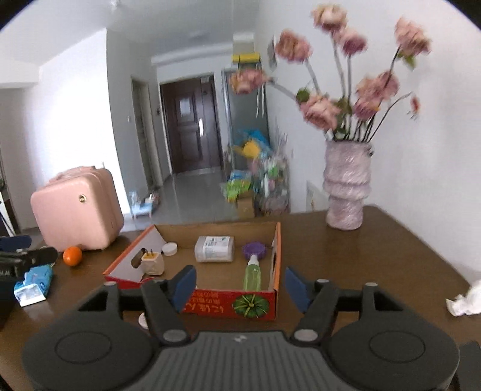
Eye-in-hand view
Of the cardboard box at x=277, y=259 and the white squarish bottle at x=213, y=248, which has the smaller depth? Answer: The cardboard box
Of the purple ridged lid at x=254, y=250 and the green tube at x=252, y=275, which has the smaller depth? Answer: The green tube
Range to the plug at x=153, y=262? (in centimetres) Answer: About 44.9 cm
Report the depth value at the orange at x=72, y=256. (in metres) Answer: About 0.504 m
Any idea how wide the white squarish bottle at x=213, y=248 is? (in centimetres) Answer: About 6.4 cm
